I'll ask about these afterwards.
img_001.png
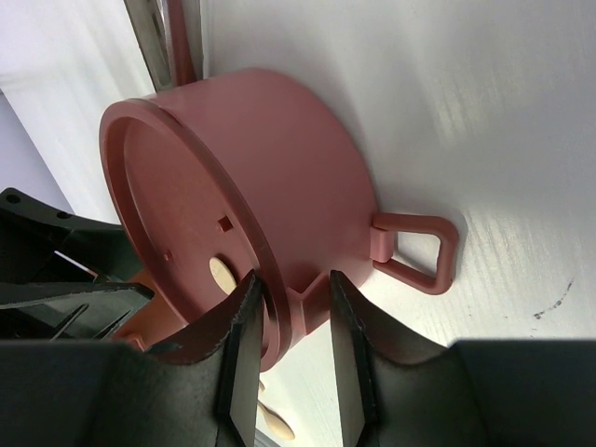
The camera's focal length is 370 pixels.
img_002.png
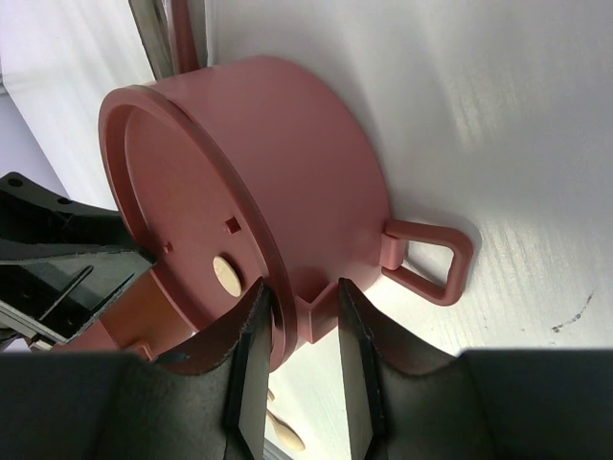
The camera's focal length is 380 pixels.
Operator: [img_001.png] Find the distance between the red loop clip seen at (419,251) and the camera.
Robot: 167mm
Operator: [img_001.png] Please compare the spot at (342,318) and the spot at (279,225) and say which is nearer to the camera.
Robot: the spot at (342,318)
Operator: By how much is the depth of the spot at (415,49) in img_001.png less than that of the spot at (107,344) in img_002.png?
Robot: 312mm
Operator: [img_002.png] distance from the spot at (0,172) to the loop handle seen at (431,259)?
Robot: 948mm
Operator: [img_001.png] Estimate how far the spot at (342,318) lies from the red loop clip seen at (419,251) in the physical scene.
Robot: 87mm
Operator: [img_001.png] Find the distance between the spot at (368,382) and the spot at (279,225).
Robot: 79mm
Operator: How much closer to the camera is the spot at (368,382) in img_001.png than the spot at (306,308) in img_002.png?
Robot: 74mm
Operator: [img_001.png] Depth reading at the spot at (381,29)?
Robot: 131mm
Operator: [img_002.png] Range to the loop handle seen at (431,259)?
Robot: 166mm
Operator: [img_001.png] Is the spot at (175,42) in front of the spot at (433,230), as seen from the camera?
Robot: no
